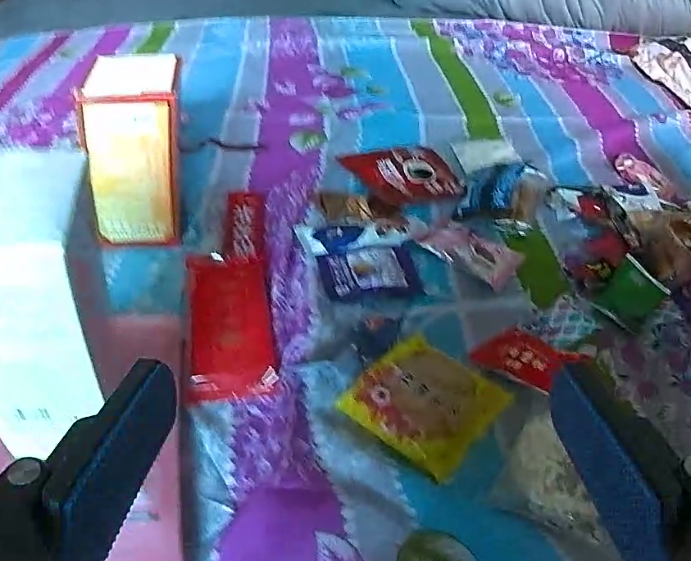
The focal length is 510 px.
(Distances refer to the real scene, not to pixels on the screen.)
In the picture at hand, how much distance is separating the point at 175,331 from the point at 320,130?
30.9 cm

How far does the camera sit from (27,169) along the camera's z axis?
15.6 centimetres

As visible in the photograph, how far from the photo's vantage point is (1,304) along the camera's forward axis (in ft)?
0.462

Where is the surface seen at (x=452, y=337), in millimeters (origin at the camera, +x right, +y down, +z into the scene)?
(77, 42, 358)

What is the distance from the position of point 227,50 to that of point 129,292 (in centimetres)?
48.4

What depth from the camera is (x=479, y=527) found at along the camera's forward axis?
25.5 cm

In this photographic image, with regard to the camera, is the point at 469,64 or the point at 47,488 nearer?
the point at 47,488

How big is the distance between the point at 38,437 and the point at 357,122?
47.7 cm

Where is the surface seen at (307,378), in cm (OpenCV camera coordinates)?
(-2.4, 6.3, 31.8)

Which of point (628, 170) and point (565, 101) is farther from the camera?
point (565, 101)

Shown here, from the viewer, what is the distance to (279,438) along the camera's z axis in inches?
11.30

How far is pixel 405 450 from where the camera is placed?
11.03 inches

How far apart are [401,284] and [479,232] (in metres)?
0.110

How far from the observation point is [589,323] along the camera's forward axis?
35.7 cm

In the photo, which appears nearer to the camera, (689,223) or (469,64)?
(689,223)

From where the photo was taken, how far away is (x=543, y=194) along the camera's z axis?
0.466 m

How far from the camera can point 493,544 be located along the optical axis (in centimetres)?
24.8

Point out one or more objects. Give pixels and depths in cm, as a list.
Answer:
- yellow packet (424, 404): 29.7 cm
- striped floral bedspread (288, 543): 23.8 cm
- pale carton (10, 289): 13.8 cm
- flat red packet (231, 330): 33.2 cm
- orange box (133, 158): 34.3 cm
